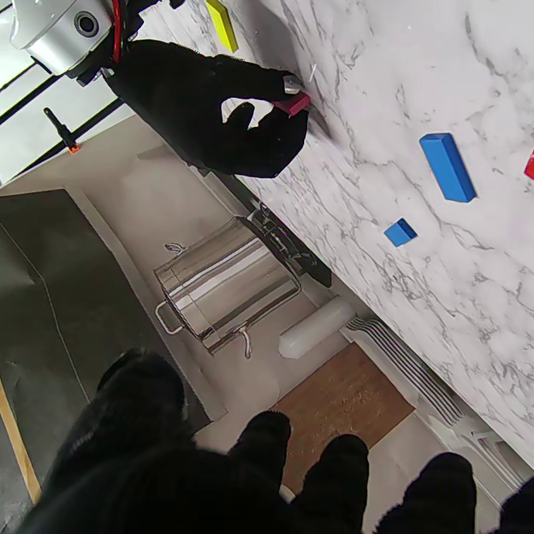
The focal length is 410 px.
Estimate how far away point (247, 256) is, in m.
0.905
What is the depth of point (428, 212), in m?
0.302
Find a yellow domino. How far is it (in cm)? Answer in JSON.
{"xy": [233, 43], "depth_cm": 36.7}
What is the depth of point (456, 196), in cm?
24.6
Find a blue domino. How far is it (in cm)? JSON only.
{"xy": [437, 143], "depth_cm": 22.3}
